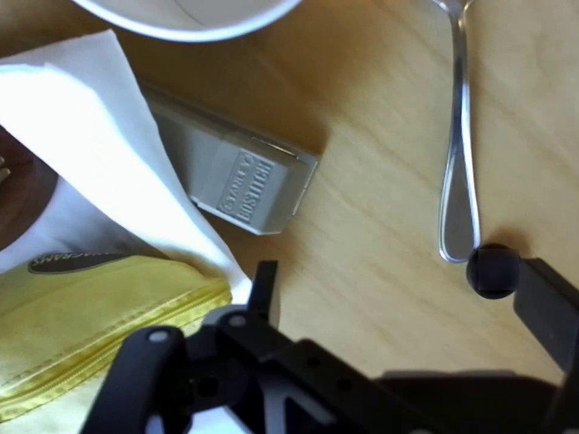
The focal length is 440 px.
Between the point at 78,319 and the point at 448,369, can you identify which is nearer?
the point at 78,319

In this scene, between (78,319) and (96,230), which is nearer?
(78,319)

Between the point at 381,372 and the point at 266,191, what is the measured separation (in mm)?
151

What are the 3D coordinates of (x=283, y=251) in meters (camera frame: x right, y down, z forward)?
(-0.003, 0.019, 0.243)

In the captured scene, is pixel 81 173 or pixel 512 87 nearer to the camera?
pixel 81 173

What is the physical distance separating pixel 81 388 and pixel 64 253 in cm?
6.8

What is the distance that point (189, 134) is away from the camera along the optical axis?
6.80 inches

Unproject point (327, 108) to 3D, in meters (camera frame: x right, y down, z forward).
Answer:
(0.019, -0.055, 0.223)

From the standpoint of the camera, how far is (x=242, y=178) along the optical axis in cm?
17.3

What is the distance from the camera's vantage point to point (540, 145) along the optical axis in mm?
229

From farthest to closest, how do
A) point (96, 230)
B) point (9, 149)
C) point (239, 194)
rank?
point (96, 230)
point (9, 149)
point (239, 194)

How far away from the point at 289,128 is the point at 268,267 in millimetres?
99

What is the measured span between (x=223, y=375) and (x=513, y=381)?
0.069m

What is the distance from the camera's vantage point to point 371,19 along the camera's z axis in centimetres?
21.2

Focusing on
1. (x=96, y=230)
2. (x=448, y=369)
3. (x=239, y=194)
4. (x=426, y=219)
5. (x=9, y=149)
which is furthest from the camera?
(x=448, y=369)

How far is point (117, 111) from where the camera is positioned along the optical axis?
15.8 centimetres

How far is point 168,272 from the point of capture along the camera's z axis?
20.2cm

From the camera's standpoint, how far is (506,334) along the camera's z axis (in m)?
0.257

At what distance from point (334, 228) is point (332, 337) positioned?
0.218 ft

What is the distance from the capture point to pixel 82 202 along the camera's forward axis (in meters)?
0.213

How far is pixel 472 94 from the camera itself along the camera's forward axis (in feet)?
0.728

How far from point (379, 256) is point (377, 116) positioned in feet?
0.251

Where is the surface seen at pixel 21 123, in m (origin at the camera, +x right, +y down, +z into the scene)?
(-0.099, -0.035, 0.171)
